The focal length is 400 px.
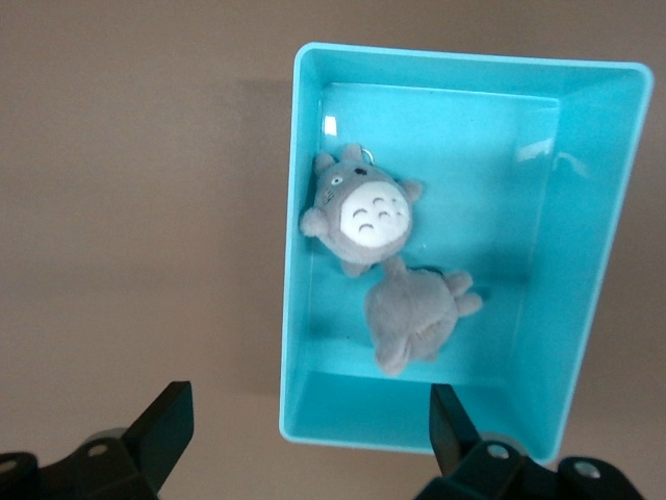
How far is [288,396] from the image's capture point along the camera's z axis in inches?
14.24

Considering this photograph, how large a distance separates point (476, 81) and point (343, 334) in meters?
0.274

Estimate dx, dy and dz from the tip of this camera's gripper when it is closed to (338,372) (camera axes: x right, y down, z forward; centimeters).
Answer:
(1.3, 6.9, 28.4)

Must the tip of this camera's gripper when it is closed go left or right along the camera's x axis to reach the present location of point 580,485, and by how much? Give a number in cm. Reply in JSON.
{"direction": "right", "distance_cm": 6.6}

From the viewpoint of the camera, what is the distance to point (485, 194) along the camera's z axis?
39.0cm

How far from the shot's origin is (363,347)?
0.439 meters

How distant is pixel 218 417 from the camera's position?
467 mm

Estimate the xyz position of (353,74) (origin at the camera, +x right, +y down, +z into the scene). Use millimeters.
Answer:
(14, -149, 334)

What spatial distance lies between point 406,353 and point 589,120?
245 mm

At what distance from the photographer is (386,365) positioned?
338 millimetres

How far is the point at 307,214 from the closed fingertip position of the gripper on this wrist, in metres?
0.191

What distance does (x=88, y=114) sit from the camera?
1.264 feet

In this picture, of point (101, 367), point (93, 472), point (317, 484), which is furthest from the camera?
point (317, 484)

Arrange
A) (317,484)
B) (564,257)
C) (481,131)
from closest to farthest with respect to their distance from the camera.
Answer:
(564,257) → (481,131) → (317,484)

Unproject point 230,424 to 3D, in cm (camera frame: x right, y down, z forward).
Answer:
(-12.4, 19.9, 46.9)

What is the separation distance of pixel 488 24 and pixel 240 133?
0.798 feet

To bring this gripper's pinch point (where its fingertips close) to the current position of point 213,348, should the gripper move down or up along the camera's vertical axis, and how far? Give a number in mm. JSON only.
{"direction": "down", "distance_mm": 41}

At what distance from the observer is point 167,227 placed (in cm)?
41.1

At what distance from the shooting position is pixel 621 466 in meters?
0.461

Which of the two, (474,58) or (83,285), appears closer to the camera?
(474,58)

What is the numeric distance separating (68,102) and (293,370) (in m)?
0.335

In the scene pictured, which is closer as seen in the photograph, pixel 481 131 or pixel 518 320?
pixel 481 131

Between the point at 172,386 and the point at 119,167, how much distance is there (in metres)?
0.325

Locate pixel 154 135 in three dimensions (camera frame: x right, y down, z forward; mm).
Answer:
(-176, -115, 388)

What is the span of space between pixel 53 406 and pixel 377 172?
464 millimetres

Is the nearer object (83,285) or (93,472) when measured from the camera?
(93,472)

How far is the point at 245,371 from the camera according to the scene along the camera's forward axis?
1.476 ft
